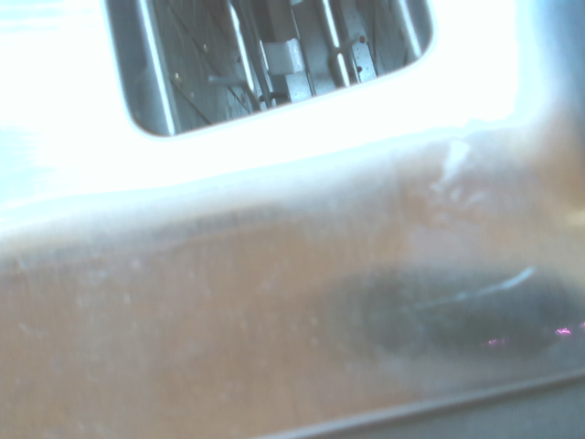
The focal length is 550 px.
Operator: How far is the spot at [1, 209] from me, looking through this camera (cm)?
Robot: around 7.3 cm
